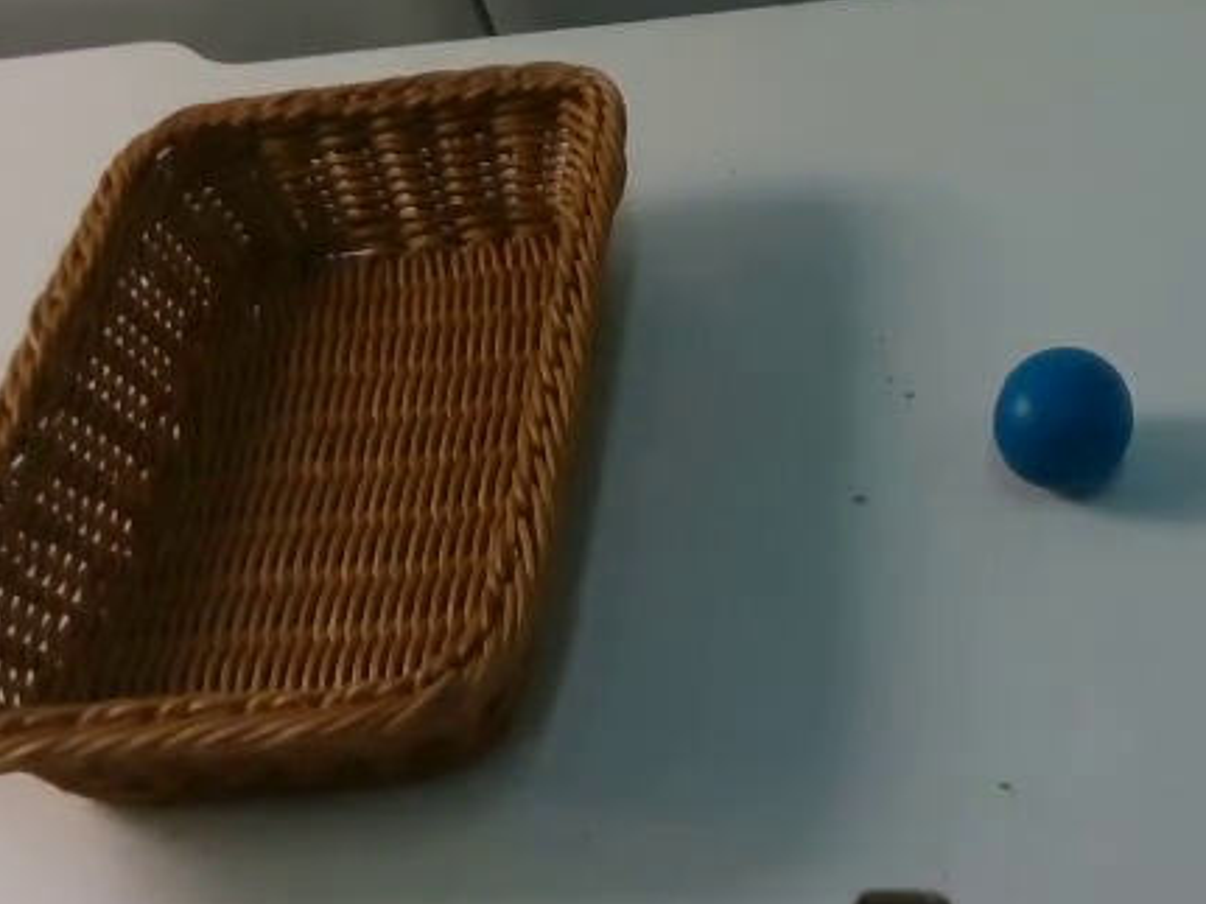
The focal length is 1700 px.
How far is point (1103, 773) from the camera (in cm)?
46.6
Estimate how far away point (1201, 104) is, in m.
0.658
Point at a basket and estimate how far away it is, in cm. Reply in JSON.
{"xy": [589, 256], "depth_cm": 57.2}
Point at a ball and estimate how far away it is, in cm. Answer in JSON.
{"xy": [1064, 421], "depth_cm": 51.0}
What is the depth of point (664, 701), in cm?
51.0
